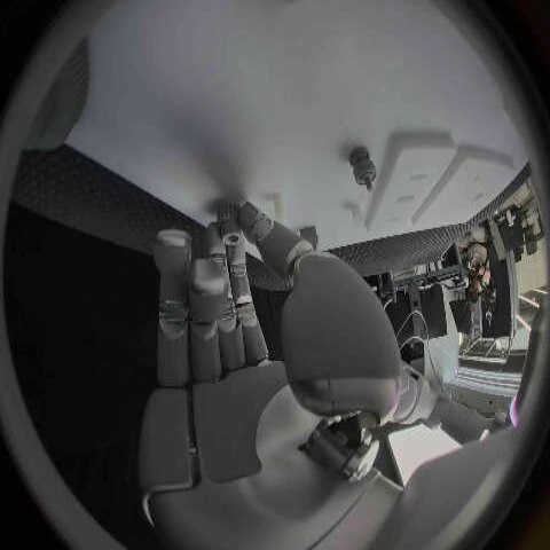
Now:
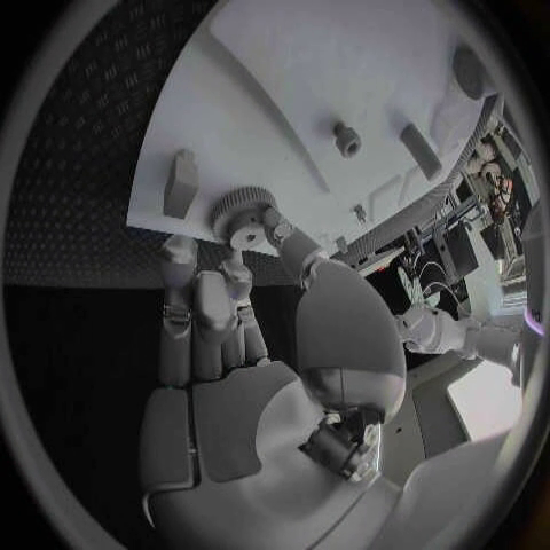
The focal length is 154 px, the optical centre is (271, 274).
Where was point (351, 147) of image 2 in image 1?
moved
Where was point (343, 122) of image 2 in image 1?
moved
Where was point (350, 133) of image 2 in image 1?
moved
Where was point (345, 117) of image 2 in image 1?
moved
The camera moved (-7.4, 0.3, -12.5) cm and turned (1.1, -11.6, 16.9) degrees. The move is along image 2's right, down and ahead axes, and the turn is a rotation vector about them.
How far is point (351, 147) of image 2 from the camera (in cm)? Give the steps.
Same point in image 1: it moved, so can't triangulate
Estimated depth: about 7.0 cm
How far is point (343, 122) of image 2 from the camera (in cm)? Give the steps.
Same point in image 1: it moved, so can't triangulate
Estimated depth: about 6.8 cm
